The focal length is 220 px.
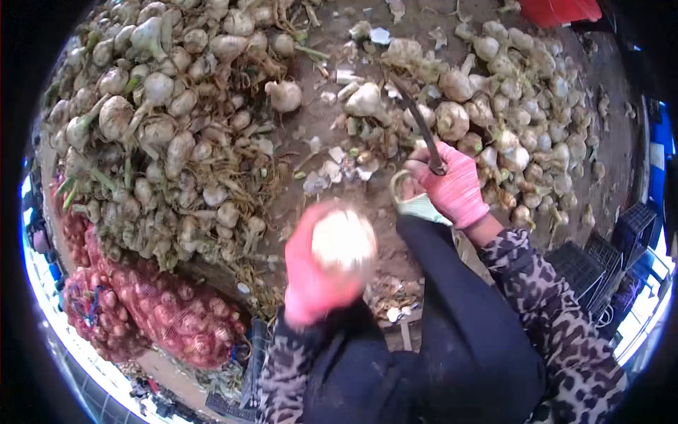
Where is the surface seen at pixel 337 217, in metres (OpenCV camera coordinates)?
(-0.012, 0.008, 0.188)

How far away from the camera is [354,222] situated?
188mm

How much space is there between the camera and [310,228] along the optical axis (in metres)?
0.192

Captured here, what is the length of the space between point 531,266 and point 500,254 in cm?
5.0

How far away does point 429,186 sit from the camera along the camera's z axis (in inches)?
9.56

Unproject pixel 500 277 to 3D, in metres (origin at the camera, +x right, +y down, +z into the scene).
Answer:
(0.192, 0.088, 0.222)

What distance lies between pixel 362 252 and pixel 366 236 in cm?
1.5

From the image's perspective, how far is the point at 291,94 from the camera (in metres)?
0.311

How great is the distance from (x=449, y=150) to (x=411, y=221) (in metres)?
0.104

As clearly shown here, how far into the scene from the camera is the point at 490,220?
224mm

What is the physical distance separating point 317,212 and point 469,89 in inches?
13.00

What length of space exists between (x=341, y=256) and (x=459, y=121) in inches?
11.77

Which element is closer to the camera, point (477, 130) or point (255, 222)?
point (477, 130)

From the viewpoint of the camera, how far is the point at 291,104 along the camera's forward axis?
323 mm

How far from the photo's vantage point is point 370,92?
308 millimetres

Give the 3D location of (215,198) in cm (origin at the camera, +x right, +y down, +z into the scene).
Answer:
(-29.0, -2.2, 39.6)

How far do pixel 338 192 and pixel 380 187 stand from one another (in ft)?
0.275

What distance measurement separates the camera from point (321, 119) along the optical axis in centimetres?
36.9

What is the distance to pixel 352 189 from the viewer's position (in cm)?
42.4
